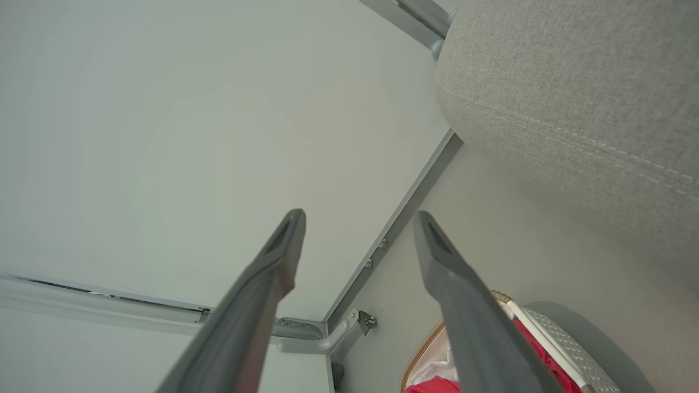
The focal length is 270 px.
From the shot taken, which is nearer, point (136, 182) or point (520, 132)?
point (520, 132)

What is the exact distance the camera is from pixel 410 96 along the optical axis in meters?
0.65

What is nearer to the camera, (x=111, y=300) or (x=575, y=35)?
(x=575, y=35)

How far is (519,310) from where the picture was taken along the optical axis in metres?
0.34

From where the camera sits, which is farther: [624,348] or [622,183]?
[624,348]

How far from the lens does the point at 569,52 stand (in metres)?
0.17

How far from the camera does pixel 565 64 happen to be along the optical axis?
17.8cm

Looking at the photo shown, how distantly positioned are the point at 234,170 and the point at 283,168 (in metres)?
0.12

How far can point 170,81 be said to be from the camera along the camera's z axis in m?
0.54

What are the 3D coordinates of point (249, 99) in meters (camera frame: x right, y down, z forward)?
(-0.221, -0.259, 0.590)

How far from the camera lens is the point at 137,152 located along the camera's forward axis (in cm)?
59.6

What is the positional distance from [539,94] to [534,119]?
19mm

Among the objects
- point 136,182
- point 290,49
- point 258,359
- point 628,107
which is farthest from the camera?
point 136,182

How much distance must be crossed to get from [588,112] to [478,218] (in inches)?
20.43

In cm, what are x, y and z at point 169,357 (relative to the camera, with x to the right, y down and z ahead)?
(-50.1, 39.5, 72.7)

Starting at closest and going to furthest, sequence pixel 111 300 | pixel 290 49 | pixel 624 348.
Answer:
pixel 624 348, pixel 290 49, pixel 111 300

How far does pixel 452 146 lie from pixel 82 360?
45.06 inches

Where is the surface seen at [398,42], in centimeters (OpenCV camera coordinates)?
(10.9, -38.1, 58.1)

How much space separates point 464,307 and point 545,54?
22.4 cm

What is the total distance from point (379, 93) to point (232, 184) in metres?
0.43

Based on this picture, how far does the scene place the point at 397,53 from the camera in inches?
23.33

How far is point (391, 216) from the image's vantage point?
2.774ft

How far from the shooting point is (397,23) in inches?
22.04
